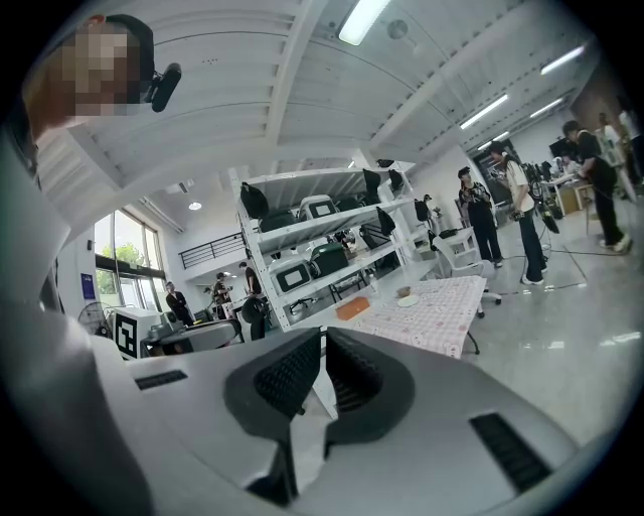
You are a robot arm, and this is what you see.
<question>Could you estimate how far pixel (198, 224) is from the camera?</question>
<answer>485cm</answer>
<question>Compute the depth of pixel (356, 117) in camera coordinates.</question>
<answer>180cm</answer>
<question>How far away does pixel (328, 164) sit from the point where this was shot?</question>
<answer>376cm</answer>
